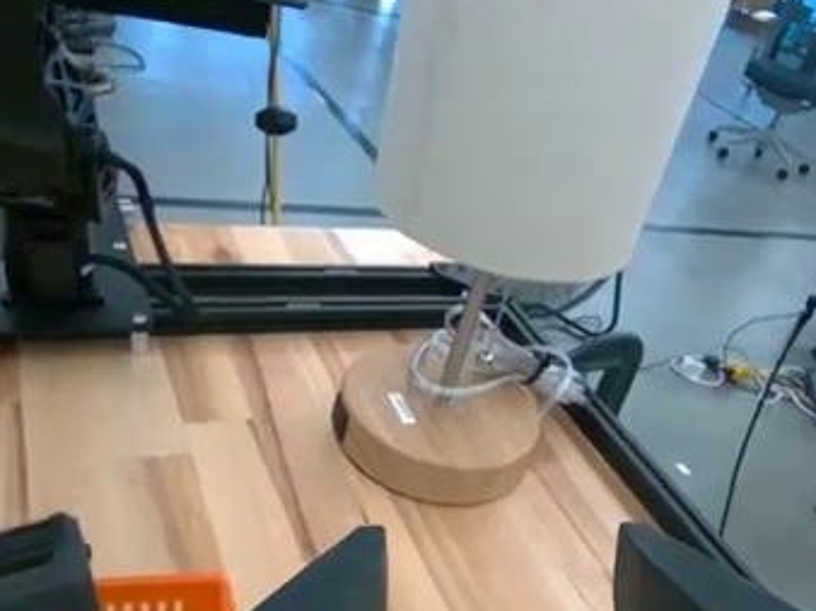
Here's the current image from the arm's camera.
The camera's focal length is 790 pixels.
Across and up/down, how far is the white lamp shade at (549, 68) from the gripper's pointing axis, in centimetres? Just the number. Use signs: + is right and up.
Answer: 4.1, 8.1
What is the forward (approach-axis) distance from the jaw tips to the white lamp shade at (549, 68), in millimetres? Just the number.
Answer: 287
